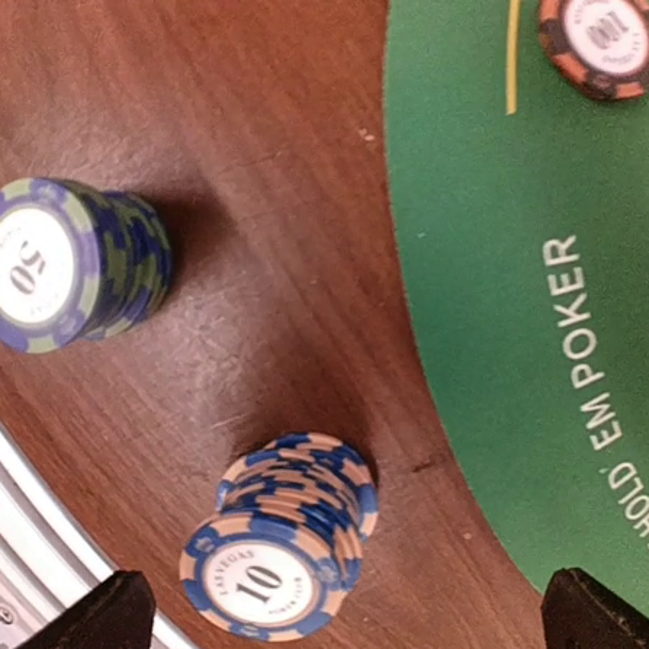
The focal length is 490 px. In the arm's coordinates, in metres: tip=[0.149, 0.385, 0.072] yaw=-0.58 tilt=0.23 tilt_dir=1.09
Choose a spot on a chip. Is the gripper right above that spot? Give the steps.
Chip: at (606, 44)
Spot straight below the gripper: (350, 561)
Error right in the image ≈ 0.072 m
Error up in the image ≈ 0.131 m
Image right, in the arm's axes = (cos(yaw), sin(yaw)) = (cos(-0.58), sin(-0.58)) = (0.836, -0.548)
Image up, in the arm's axes = (-sin(yaw), cos(yaw)) = (0.548, 0.836)
Move = error right × image right + error up × image up = 0.072 × (0.836, -0.548) + 0.131 × (0.548, 0.836) = (0.132, 0.070) m
Goal = tip + move = (0.149, 0.385) + (0.132, 0.070) = (0.281, 0.455) m
Distance to move = √(0.132² + 0.070²) = 0.149 m
Lined up (within 0.02 m)? 0.149 ≥ 0.02, so no
